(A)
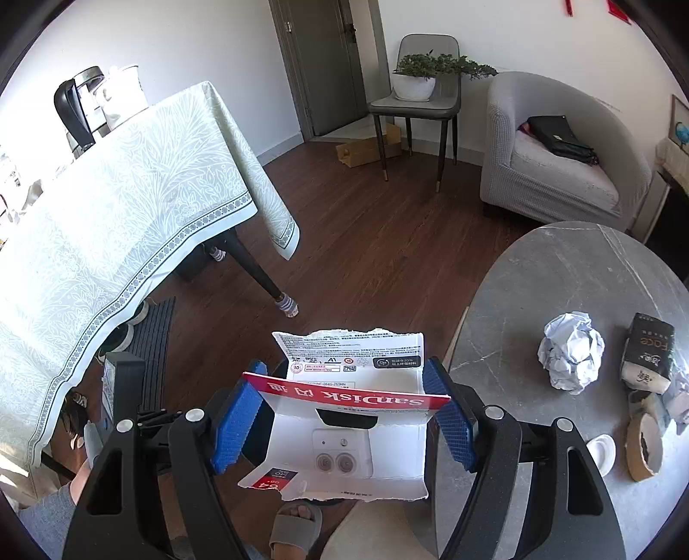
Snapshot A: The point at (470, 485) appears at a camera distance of 110 mm.
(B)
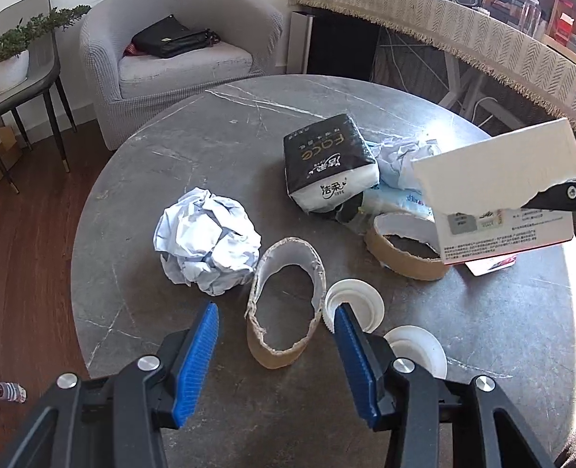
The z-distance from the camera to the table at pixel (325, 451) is 100 mm.
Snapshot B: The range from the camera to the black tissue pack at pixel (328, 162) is 165 mm.
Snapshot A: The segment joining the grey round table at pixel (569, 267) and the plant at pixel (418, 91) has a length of 1202 mm.
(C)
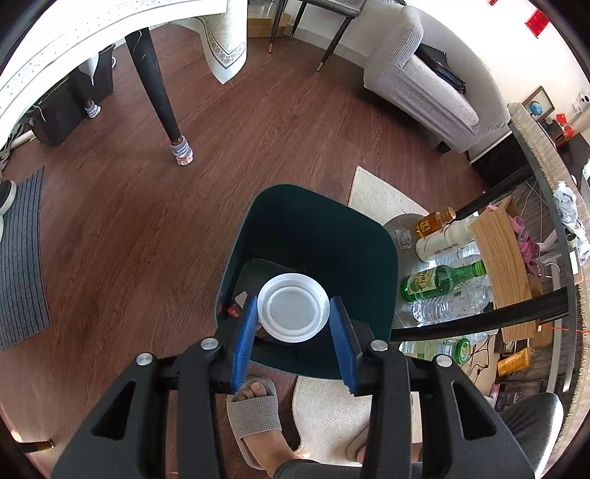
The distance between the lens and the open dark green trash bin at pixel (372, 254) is 345 mm.
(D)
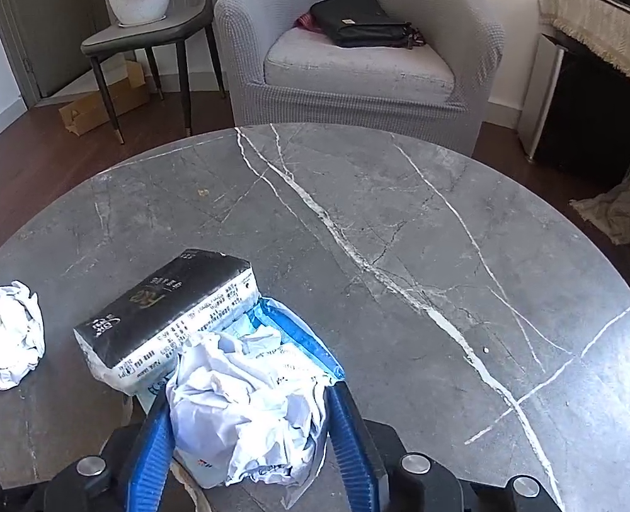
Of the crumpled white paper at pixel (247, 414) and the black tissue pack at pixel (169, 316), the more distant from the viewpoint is the black tissue pack.
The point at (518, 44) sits 1197 mm from the camera.
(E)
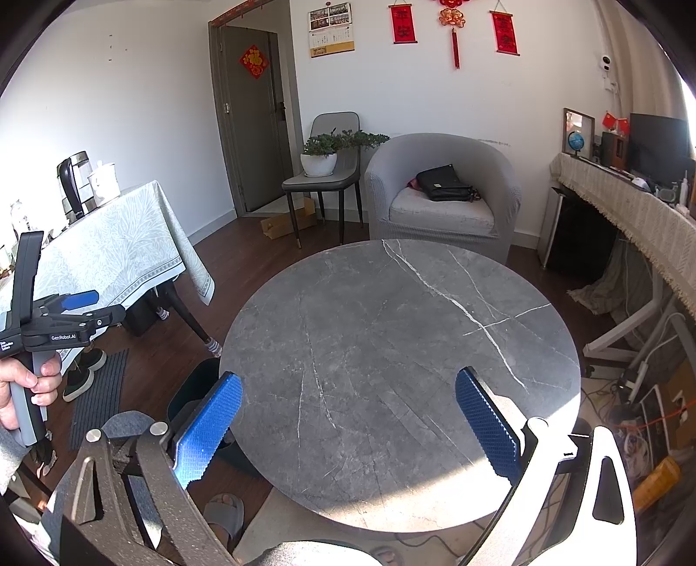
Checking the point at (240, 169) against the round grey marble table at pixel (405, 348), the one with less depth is the round grey marble table at pixel (405, 348).
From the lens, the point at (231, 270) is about 1547 mm away.
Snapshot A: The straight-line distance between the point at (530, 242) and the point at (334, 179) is 1368 mm.
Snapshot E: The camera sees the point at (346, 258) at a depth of 480 mm.
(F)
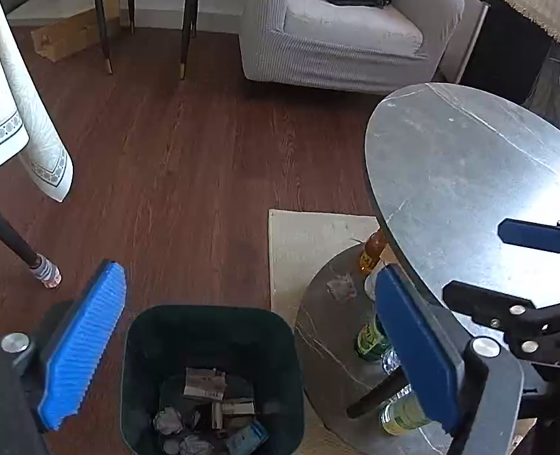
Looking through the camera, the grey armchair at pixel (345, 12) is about 1100 mm away.
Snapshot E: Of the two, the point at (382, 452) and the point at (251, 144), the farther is the point at (251, 144).
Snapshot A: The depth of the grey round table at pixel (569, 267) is 190 mm.
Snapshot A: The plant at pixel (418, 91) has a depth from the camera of 953 mm.
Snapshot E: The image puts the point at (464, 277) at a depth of 406 mm.
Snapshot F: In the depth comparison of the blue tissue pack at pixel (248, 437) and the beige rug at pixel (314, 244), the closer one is the blue tissue pack.
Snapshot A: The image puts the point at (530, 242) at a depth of 218 mm.
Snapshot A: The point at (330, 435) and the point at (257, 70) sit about 2177 mm from each other.
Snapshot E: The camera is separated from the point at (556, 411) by 199 mm.
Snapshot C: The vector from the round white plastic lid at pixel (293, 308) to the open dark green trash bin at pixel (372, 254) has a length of 252 mm.
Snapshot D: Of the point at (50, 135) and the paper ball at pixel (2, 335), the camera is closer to the paper ball at pixel (2, 335).
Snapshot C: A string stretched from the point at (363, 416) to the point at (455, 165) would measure 1418 mm.
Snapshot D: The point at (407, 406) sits 157 mm from the camera.
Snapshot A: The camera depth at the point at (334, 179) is 1430 mm.
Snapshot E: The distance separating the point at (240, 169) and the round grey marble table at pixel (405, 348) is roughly 2502 mm.
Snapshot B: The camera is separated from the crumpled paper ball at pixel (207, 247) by 124 mm.
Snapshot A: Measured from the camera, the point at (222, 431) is 68 mm away.
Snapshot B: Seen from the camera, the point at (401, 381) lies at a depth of 69 mm.
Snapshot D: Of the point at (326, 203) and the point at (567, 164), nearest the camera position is the point at (326, 203).
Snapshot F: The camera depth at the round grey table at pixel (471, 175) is 398 mm.
